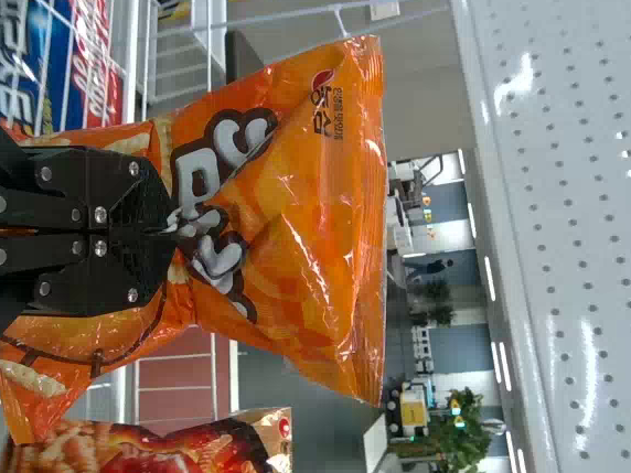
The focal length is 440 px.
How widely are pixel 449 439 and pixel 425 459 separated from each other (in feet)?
1.694

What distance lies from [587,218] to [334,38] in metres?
1.691

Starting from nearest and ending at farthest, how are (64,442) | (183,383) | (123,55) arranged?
(64,442) < (183,383) < (123,55)

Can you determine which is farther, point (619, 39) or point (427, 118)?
point (427, 118)

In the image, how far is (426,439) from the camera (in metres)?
7.101

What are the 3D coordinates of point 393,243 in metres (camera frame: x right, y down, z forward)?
(1.434, 0.120, 8.020)

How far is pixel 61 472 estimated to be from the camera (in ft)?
0.947

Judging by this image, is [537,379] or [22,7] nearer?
[537,379]

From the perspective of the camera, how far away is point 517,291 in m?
0.319

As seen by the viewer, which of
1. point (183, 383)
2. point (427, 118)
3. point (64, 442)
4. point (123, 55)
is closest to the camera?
point (64, 442)

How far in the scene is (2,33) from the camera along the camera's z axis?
38.9 centimetres

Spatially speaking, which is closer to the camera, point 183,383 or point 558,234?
point 558,234

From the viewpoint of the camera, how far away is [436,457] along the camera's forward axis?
694.8 centimetres

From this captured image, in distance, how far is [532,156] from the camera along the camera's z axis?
33.8cm

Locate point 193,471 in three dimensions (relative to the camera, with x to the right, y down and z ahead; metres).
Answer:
(-0.084, 0.162, 0.300)

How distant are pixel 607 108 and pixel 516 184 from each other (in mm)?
92

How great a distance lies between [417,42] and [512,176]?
155.8cm

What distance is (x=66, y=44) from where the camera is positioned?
1.397 ft

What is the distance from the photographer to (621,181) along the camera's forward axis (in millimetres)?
317

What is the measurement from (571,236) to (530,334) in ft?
0.262

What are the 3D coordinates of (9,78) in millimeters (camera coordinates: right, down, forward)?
(-276, -143, 390)

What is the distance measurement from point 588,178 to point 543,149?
0.039 m

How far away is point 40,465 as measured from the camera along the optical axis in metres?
0.290
